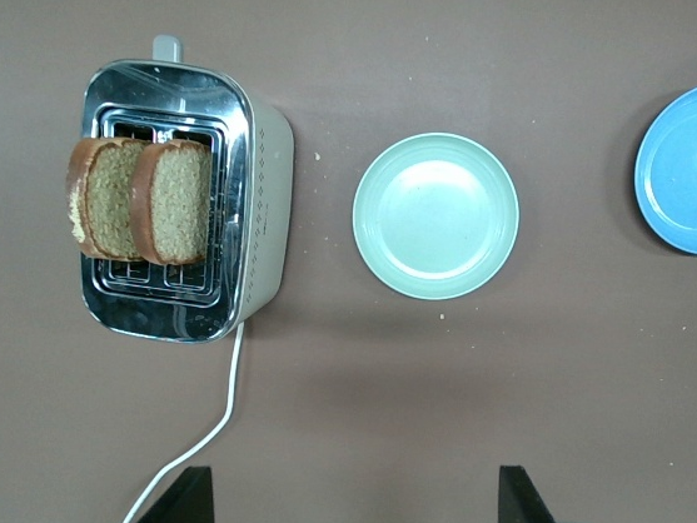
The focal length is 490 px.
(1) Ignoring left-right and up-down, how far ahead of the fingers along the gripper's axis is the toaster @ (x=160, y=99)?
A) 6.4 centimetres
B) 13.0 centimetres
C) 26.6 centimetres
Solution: C
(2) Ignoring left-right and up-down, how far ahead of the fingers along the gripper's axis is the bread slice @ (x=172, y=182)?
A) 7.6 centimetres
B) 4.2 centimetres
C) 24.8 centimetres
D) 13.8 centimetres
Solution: C
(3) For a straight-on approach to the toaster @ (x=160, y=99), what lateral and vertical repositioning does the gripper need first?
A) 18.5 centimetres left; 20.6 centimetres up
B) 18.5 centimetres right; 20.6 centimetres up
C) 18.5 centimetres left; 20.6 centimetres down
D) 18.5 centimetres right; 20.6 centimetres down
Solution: A
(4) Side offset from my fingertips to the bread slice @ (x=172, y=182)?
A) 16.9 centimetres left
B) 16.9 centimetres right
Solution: A
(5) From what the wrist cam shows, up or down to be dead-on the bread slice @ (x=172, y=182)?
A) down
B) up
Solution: B
